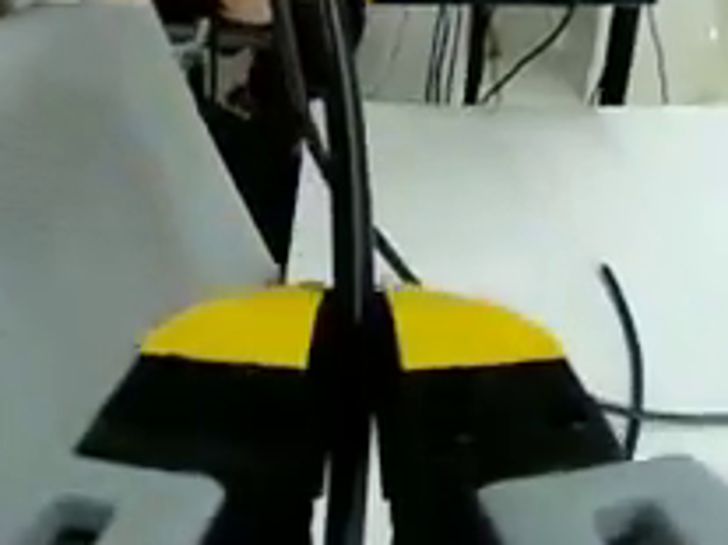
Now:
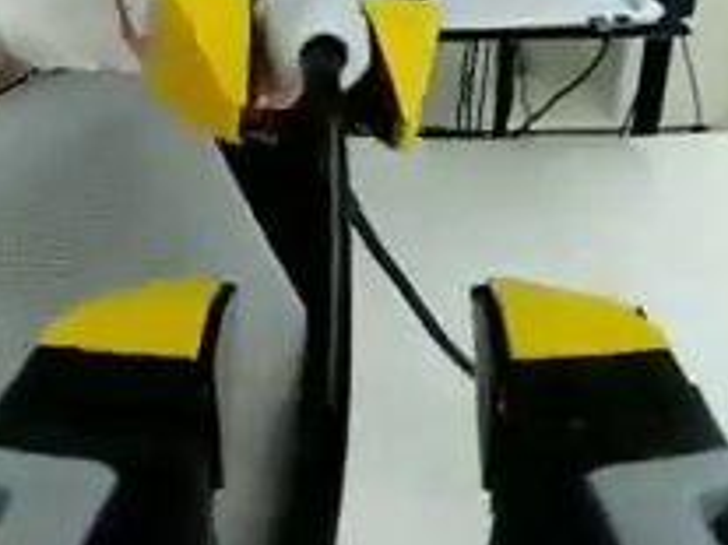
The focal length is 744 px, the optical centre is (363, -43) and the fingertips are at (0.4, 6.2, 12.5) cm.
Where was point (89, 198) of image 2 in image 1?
[64, 127]
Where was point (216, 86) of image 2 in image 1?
out of view
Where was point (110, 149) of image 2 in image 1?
[86, 81]
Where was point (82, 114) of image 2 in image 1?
[60, 46]
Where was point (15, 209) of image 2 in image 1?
out of view
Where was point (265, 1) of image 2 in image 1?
out of view
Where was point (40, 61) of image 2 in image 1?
out of view
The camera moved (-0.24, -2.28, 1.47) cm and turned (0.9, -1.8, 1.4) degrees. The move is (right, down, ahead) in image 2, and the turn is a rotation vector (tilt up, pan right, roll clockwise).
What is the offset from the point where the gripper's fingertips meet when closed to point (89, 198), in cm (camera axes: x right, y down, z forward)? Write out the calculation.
Match in image 1: (64, 127)
Lens distortion: too large to triangulate
Depth by eye ≈ 32.5 cm
Right of the camera ≈ -13.1 cm
Down from the camera ≈ 11.5 cm
Offset = (right, down, depth) - fingertips = (-13.1, 11.5, 32.5) - (0.4, 6.2, 12.5) = (-13.5, 5.3, 20.0) cm
Between the fingers? no
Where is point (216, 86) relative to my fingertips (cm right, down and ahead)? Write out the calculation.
Match in image 1: out of view, so can't triangulate
Depth by eye ≈ 14.0 cm
Right of the camera = (x - centre x) * depth / focal length = (216 - 363) * 14.0 / 744 = -2.8 cm
Down from the camera = (y - centre y) * depth / focal length = (86 - (-43)) * 14.0 / 744 = 2.4 cm
Offset = (right, down, depth) - fingertips = (-2.8, 2.4, 14.0) - (0.4, 6.2, 12.5) = (-3.2, -3.8, 1.5) cm
Between the fingers? no
